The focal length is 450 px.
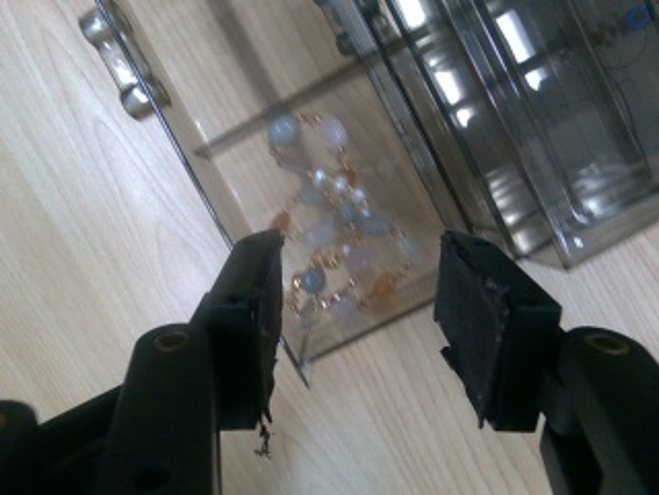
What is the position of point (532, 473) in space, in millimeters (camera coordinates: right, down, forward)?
(108, 121, 242)

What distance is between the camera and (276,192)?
0.222 metres

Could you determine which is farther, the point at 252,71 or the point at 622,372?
the point at 252,71

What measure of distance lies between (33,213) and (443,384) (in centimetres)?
22.8

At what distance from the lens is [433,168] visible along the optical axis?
0.709 feet

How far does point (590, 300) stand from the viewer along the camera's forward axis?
23.2 cm

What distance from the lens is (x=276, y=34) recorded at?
21.3 cm

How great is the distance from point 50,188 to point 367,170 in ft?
0.524

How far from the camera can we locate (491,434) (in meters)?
0.239

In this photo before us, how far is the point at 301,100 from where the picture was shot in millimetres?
217

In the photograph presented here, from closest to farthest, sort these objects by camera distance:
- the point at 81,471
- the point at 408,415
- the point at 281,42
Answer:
the point at 81,471, the point at 281,42, the point at 408,415

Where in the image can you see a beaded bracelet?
[334, 242]

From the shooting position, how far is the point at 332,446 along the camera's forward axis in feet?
0.779

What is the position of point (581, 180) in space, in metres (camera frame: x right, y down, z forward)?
(0.069, -0.018, 0.124)

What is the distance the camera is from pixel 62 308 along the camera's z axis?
22.6 cm

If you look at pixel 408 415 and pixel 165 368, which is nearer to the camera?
pixel 165 368

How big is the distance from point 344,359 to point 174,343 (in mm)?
170

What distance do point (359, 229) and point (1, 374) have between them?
7.97 inches
